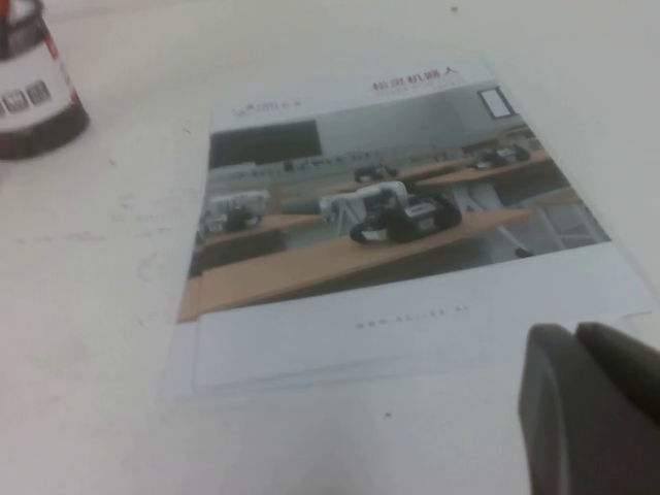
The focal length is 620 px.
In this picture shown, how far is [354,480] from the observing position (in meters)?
0.244

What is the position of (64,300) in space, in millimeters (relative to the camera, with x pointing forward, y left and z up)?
(360, 148, -26)

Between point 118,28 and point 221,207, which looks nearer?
point 221,207

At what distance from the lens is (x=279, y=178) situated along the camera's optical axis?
1.367 feet

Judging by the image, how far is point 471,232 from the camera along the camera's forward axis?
34.1 cm

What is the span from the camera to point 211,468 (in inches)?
10.20

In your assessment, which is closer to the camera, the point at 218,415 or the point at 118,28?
the point at 218,415

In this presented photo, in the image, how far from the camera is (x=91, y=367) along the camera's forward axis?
1.035ft

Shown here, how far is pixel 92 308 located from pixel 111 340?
3.2cm

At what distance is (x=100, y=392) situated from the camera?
0.302 metres

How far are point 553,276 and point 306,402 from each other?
13.5cm

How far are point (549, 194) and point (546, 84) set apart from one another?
13.2cm

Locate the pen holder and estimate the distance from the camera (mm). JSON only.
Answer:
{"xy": [31, 103], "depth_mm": 482}

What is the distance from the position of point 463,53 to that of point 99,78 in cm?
34.7

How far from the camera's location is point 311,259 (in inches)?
13.70

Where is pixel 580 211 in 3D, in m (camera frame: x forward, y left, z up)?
(0.339, -0.139, 0.023)

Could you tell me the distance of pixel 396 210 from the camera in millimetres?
367

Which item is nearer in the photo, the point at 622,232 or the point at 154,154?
the point at 622,232
